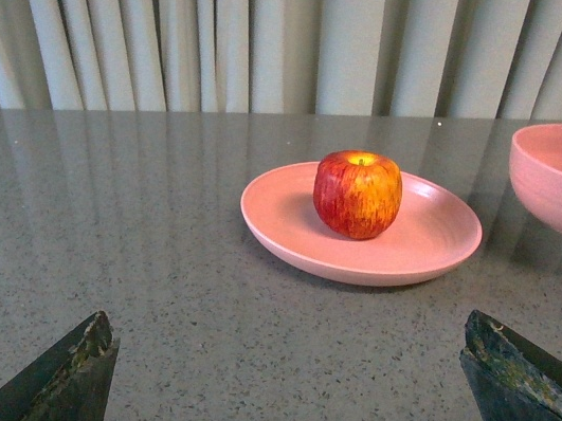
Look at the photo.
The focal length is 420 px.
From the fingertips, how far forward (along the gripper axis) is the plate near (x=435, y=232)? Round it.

Around 0.23 m.

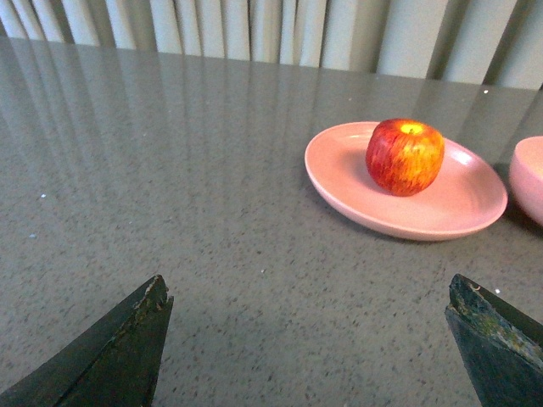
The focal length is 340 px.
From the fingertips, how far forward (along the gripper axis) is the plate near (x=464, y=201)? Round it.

Around 0.22 m.

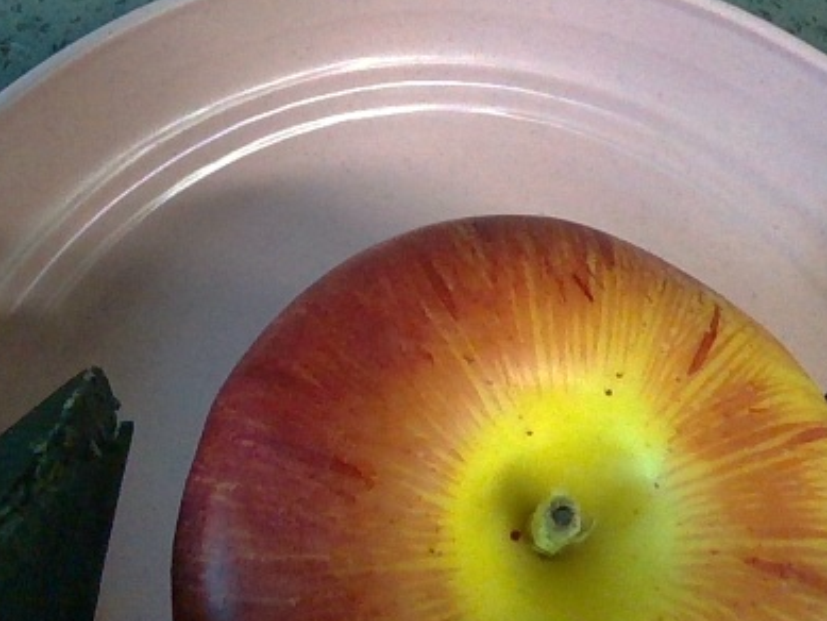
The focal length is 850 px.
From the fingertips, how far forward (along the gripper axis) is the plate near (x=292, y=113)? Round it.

Around 0.06 m.

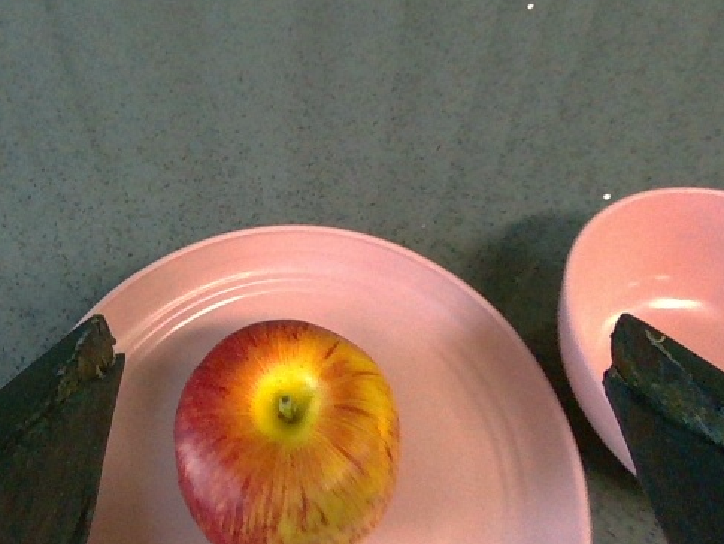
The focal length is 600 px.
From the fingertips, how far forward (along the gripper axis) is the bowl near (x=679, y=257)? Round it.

Around 0.13 m.

